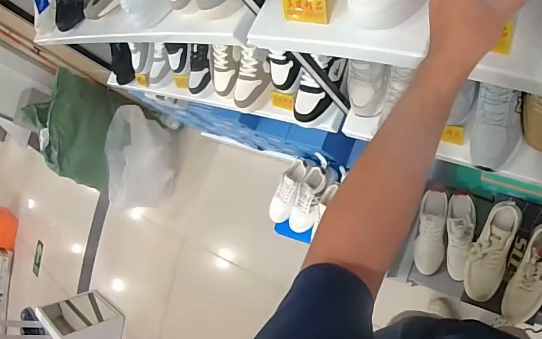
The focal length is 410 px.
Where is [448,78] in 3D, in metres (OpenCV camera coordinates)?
(0.162, -0.089, 0.350)

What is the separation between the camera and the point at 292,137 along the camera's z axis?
143.5 cm

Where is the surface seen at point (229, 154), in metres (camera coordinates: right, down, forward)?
(-0.214, -0.077, 2.065)

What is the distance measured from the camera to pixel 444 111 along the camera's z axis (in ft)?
1.19

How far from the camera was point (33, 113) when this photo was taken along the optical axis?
1.95 meters

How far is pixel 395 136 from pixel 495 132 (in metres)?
0.44

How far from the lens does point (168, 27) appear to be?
28.69 inches

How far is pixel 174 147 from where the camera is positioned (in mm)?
2264

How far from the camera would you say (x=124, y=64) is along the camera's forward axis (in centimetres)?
140.1

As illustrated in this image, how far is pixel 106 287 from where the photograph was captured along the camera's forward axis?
7.942 feet

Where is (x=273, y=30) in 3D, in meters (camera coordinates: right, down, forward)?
(-0.005, -0.204, 0.585)

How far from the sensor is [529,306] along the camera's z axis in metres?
0.80

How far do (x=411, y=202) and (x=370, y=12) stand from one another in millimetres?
237

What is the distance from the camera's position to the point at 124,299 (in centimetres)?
228.5
